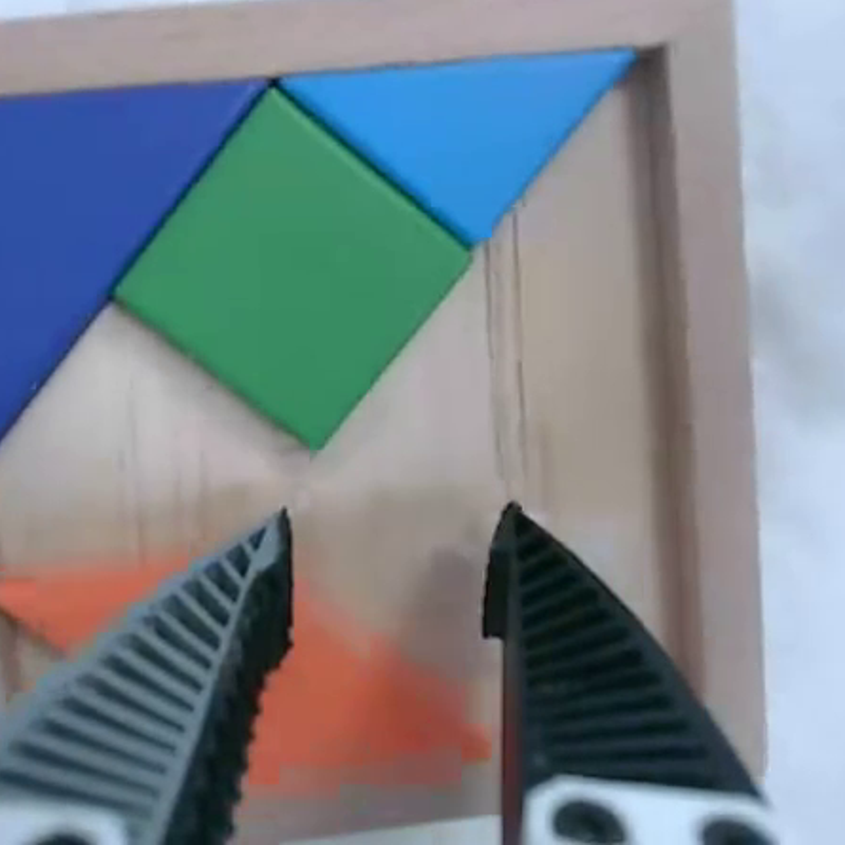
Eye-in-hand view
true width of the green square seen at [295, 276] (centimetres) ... 4
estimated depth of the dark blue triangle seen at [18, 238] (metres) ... 0.12
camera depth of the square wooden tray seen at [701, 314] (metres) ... 0.13
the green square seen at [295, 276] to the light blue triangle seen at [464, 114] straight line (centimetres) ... 3
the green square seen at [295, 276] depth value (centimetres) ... 12
